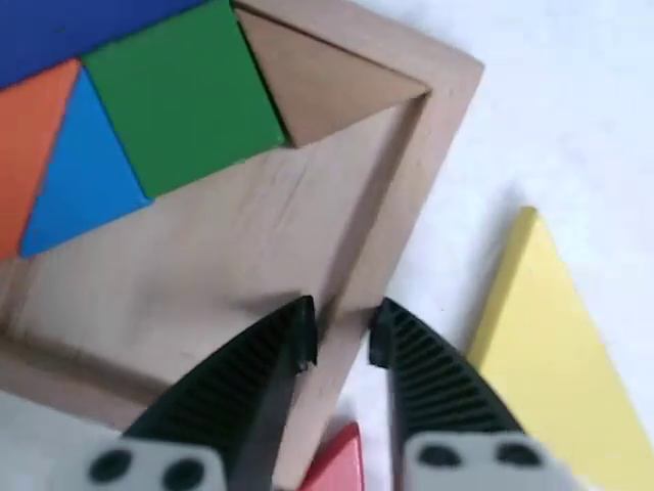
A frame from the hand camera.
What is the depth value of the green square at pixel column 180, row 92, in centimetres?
roughly 10.4 centimetres

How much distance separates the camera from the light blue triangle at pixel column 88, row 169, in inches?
roughly 4.2 inches

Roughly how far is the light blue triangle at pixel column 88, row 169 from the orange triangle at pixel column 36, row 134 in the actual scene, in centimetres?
roughly 1.4 centimetres

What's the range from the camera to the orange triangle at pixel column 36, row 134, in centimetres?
roughly 10.5 centimetres

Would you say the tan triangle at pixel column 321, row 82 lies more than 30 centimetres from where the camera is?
no

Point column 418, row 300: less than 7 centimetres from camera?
no

